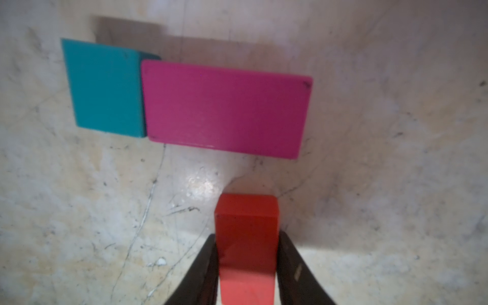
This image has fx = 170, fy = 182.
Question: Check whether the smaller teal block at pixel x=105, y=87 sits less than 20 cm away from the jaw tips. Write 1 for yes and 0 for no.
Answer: 1

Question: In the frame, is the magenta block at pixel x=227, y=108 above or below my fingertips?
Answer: Above.

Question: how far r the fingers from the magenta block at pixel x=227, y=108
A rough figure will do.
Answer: 7 cm.

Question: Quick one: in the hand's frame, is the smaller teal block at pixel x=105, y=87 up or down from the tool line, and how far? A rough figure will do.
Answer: Up: 8 cm.

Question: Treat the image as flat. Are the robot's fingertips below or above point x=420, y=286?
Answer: Above.

